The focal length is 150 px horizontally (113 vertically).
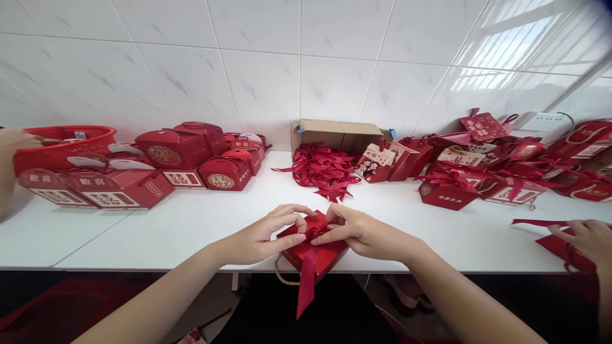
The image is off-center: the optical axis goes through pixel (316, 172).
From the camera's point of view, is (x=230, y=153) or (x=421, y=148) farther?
(x=421, y=148)

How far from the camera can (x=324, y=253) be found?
0.209 metres

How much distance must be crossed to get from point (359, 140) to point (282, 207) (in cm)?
60.0

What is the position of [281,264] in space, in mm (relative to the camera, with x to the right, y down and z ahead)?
(-62, 218, 271)

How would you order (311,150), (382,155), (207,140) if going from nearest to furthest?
(207,140) → (382,155) → (311,150)

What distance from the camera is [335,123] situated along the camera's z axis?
0.580 m

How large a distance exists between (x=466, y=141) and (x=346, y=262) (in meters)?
0.693

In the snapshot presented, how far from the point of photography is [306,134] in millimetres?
662

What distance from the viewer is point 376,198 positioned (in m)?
0.457

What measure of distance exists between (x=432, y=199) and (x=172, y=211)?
27.84 inches

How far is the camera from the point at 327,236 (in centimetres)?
20.4

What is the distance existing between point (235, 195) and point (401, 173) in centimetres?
54.5

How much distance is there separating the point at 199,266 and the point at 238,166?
0.295 m

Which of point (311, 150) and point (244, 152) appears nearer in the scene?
point (244, 152)

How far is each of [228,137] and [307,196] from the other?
0.452 metres

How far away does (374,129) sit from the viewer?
0.567 meters

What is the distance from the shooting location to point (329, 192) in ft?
1.510

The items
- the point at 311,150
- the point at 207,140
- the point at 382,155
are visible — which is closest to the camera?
the point at 207,140

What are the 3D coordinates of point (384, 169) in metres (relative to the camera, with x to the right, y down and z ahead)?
(0.225, -0.013, 0.497)

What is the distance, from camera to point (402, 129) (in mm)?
675

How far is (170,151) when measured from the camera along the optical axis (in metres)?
0.344

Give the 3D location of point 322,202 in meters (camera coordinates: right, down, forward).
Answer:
(0.019, 0.110, 0.420)

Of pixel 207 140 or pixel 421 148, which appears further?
pixel 421 148
